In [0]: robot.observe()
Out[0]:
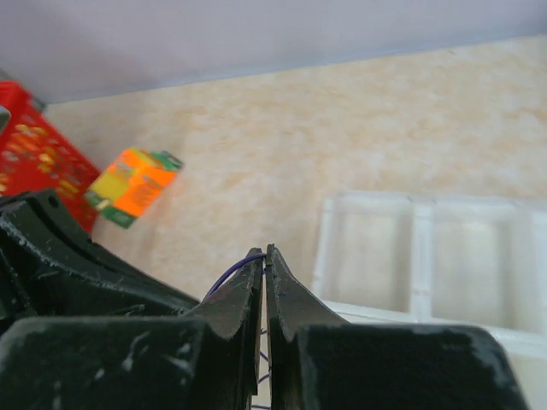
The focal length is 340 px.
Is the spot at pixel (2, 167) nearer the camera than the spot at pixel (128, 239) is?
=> Yes.
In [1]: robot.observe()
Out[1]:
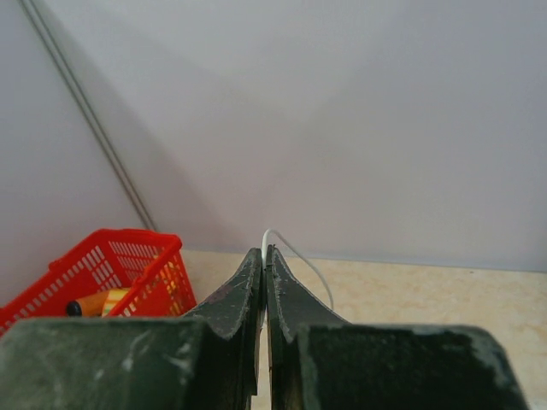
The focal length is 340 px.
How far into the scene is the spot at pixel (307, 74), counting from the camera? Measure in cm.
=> 69.2 centimetres.
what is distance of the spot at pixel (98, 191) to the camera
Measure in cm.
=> 100.5 centimetres.
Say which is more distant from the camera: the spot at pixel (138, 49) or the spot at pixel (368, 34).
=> The spot at pixel (138, 49).
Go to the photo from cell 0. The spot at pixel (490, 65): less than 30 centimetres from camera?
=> No.
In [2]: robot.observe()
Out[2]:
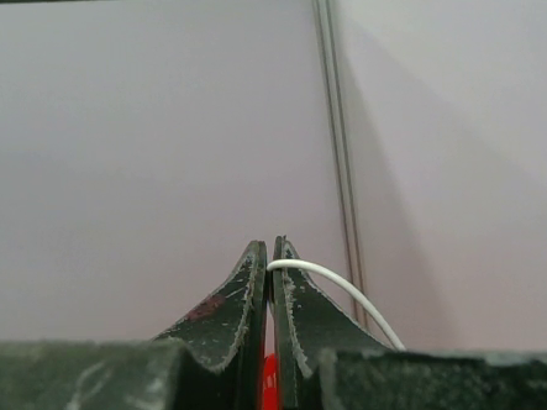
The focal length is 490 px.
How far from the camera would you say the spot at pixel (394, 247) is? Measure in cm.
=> 102.1 centimetres.
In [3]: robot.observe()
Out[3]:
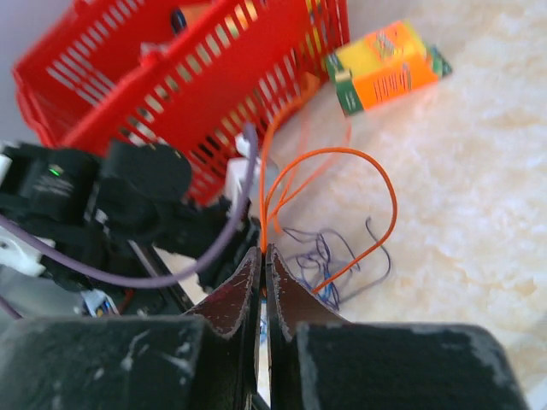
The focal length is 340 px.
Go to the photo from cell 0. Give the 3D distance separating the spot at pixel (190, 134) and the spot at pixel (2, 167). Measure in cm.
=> 31.2 centimetres.
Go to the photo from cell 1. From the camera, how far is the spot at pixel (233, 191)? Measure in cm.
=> 95.5 centimetres.
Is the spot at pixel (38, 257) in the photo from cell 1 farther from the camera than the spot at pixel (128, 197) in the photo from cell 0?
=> Yes.
